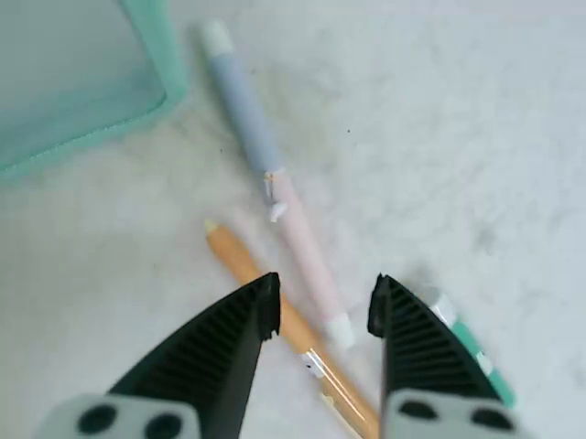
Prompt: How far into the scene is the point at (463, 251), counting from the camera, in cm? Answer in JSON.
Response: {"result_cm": 19}

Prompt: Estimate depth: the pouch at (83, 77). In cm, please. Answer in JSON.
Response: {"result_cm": 16}

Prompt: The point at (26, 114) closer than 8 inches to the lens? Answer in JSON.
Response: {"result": true}

